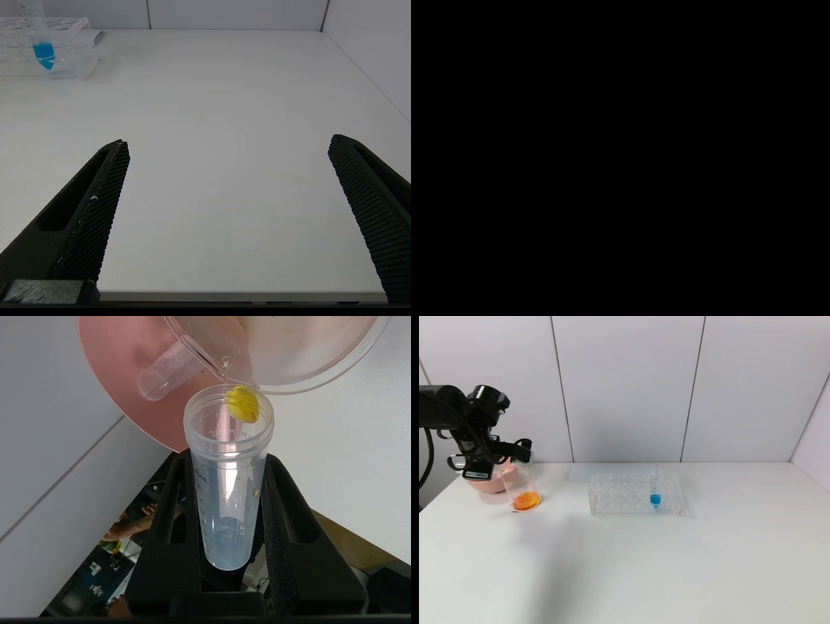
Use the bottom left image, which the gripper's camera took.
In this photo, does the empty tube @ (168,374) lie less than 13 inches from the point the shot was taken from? Yes
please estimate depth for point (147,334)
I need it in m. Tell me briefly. Point (147,334) appears at a camera distance of 0.246 meters.
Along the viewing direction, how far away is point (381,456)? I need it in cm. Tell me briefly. Point (381,456) is at a depth of 23.7 centimeters.
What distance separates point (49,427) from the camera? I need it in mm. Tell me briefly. The range from the camera to point (49,427) is 318 millimeters.
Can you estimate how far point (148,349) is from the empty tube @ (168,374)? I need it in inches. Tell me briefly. Going straight from the empty tube @ (168,374) to point (148,349) covers 1.7 inches.
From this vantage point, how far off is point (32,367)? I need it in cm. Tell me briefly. Looking through the camera, point (32,367) is about 26.4 centimeters away.
